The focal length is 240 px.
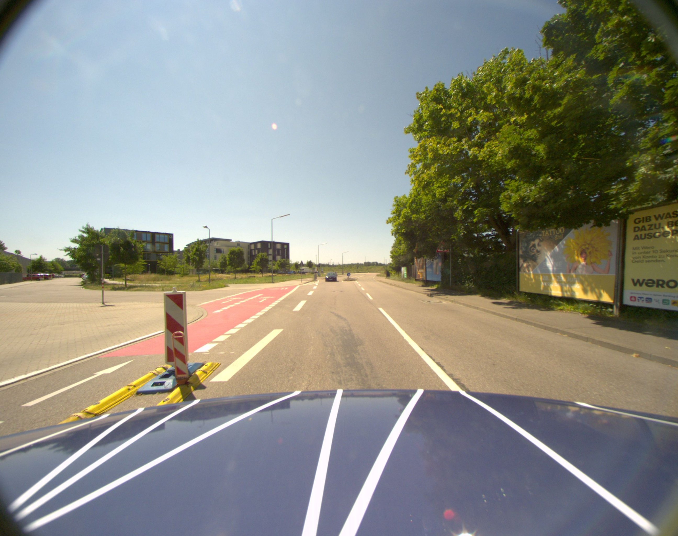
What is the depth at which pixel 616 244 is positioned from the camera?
22.5 feet

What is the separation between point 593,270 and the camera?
7.45m

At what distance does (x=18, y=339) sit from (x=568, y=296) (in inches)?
666

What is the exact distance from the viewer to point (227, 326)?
7.60 metres

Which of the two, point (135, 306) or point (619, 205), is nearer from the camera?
point (619, 205)

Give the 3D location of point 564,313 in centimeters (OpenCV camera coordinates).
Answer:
(743, 141, 791)

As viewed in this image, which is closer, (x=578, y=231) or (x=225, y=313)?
(x=578, y=231)

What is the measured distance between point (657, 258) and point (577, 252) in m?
2.06

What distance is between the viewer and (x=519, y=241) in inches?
408

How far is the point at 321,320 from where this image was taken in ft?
25.9

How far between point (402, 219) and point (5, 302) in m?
25.9

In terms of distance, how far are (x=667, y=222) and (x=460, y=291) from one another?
30.3 feet

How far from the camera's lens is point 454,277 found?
1640 cm

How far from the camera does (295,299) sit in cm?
1429

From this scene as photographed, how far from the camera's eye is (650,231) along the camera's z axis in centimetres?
611

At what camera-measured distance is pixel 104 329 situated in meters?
7.56

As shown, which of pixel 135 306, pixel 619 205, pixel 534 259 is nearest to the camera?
pixel 619 205

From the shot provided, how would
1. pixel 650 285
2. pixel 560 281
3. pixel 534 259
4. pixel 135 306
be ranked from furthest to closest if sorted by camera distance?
pixel 135 306 > pixel 534 259 > pixel 560 281 > pixel 650 285

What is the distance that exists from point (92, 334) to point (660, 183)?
13.6 meters

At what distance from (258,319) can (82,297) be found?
57.4 feet

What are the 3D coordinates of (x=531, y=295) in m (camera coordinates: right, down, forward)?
(7.89, 1.04, 9.81)

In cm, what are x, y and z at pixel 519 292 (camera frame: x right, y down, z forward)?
(783, 96, 1041)

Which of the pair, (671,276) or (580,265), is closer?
(671,276)
